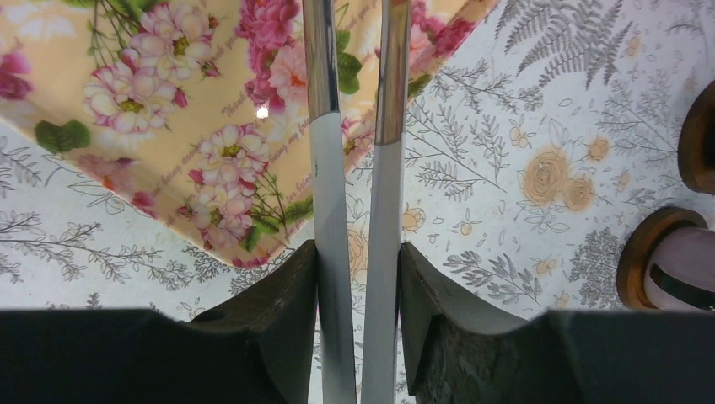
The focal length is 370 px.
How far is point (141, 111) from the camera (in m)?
0.181
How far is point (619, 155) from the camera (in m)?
0.302
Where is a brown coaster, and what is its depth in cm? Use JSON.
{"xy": [696, 170], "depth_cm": 32.2}
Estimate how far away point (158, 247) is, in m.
0.203
